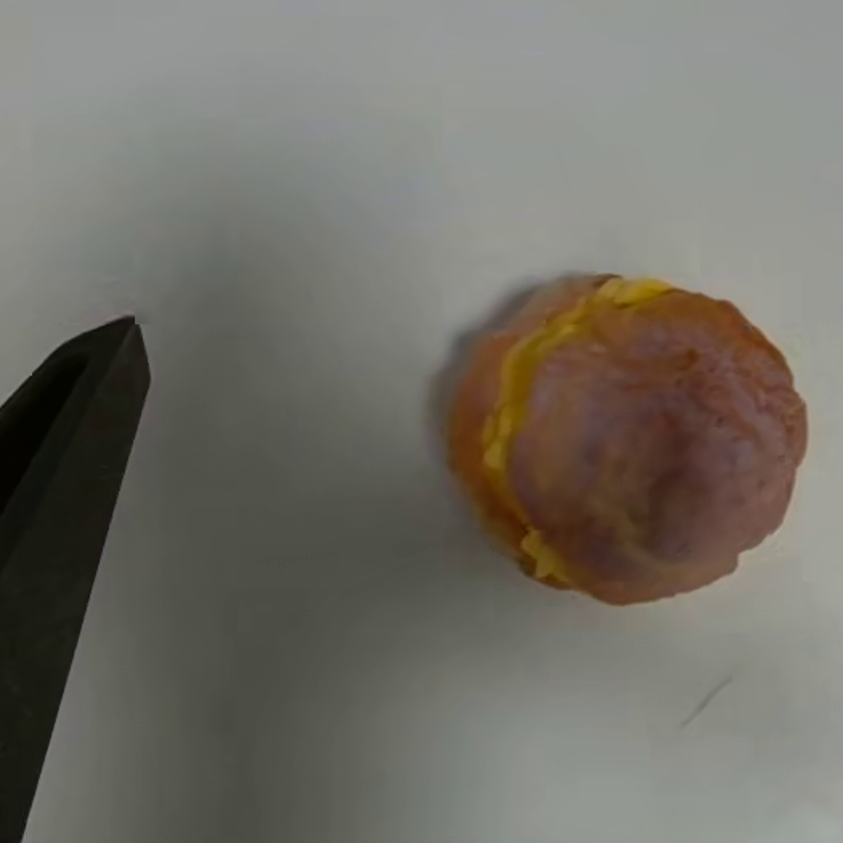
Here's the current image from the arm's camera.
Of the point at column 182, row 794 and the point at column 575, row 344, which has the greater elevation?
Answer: the point at column 575, row 344
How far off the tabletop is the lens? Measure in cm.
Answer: 26.8 cm
